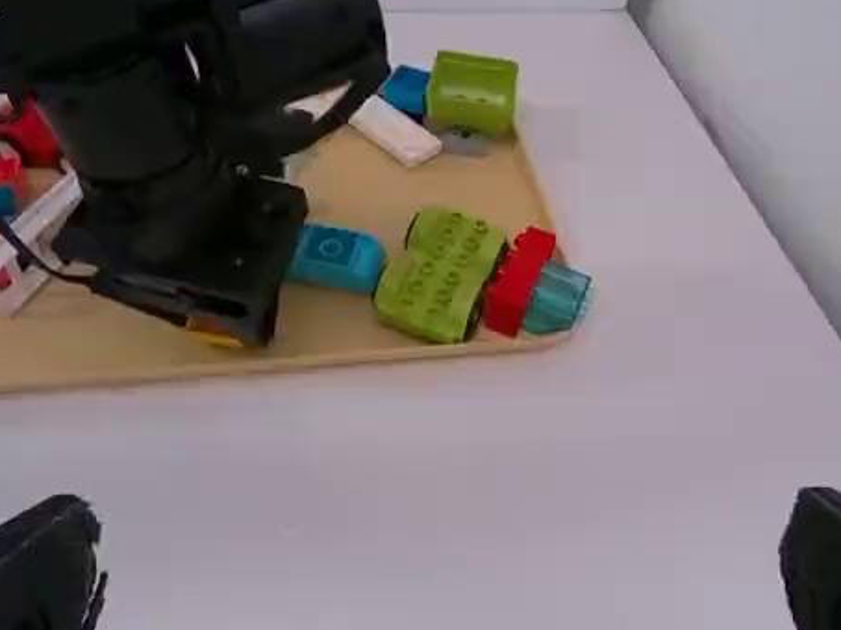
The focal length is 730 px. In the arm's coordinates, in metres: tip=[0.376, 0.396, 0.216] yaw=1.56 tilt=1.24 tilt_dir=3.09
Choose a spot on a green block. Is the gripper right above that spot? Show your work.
Green block: at (441, 275)
Going straight down, the gripper lands: below the picture
Gap right in the picture ≈ 0.020 m
Gap up in the picture ≈ 0.261 m
Picture right, in the arm's axes = (cos(yaw), sin(yaw)) = (cos(1.56), sin(1.56)) = (0.011, 1.000)
Picture up, in the arm's axes = (-sin(yaw), cos(yaw)) = (-1.000, 0.011)
Move = gap right × picture right + gap up × picture up = 0.020 × (0.011, 1.000) + 0.261 × (-1.000, 0.011) = (-0.261, 0.023) m
Goal = tip + move = (0.376, 0.396) + (-0.261, 0.023) = (0.115, 0.419) m
Length of the move = √((-0.261)² + 0.023²) = 0.262 m
Lined up (within 0.02 m)? 0.262 ≥ 0.02, so no
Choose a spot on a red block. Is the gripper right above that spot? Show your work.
Red block: at (521, 282)
Going straight down, the gripper lands: below the picture
Gap right in the picture ≈ 0.066 m
Gap up in the picture ≈ 0.251 m
Picture right, in the arm's axes = (cos(yaw), sin(yaw)) = (cos(1.56), sin(1.56)) = (0.011, 1.000)
Picture up, in the arm's axes = (-sin(yaw), cos(yaw)) = (-1.000, 0.011)
Move = gap right × picture right + gap up × picture up = 0.066 × (0.011, 1.000) + 0.251 × (-1.000, 0.011) = (-0.250, 0.069) m
Goal = tip + move = (0.376, 0.396) + (-0.250, 0.069) = (0.126, 0.465) m
Length of the move = √((-0.250)² + 0.069²) = 0.259 m
Lined up (within 0.02 m)? 0.259 ≥ 0.02, so no
